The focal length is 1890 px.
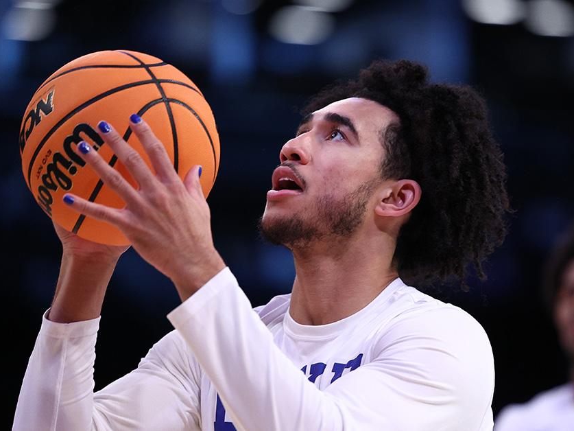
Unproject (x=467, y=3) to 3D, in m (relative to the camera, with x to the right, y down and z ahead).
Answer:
(1.55, -1.82, 16.26)

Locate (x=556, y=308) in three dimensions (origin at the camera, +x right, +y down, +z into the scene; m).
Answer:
(1.63, 0.56, 11.41)

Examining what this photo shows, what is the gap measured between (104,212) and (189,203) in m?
0.20

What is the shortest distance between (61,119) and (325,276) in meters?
1.35

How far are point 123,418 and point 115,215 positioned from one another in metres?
1.58

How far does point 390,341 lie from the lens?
5148mm

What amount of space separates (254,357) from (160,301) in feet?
40.4

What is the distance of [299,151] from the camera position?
6016 mm

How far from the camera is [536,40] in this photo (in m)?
17.1

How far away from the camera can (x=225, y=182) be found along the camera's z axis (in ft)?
53.6

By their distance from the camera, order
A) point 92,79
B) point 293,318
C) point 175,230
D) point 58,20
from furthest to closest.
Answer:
point 58,20 > point 293,318 > point 92,79 > point 175,230

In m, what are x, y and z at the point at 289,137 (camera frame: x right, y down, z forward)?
(0.02, -0.65, 15.80)

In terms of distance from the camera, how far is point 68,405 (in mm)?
5309

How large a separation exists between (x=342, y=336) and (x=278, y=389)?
149 centimetres

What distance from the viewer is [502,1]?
1659 centimetres

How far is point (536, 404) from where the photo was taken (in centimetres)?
1142

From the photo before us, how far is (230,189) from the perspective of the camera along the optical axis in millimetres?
16371

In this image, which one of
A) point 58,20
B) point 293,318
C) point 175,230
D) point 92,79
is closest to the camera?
point 175,230

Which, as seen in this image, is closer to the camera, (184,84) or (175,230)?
(175,230)

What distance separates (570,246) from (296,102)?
4732 mm

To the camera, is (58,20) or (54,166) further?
(58,20)

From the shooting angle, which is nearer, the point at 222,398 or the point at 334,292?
the point at 222,398

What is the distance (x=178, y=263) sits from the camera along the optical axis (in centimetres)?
425
